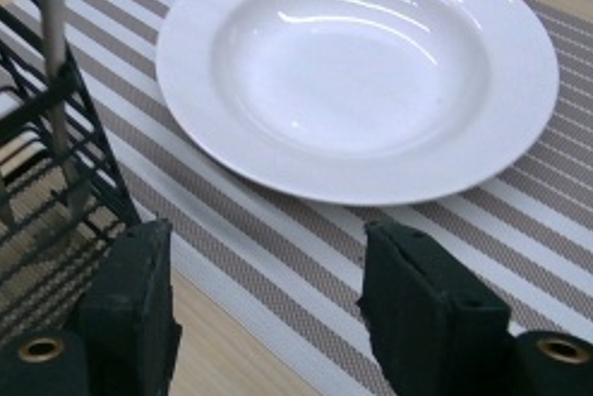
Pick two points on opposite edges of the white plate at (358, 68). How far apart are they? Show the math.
Physical size: about 20.5 cm
Edges: (157, 72), (558, 72)
Apparent size = 558 - 157 = 401 px
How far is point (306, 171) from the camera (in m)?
0.25
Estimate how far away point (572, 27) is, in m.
0.33
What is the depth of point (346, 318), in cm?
23.9
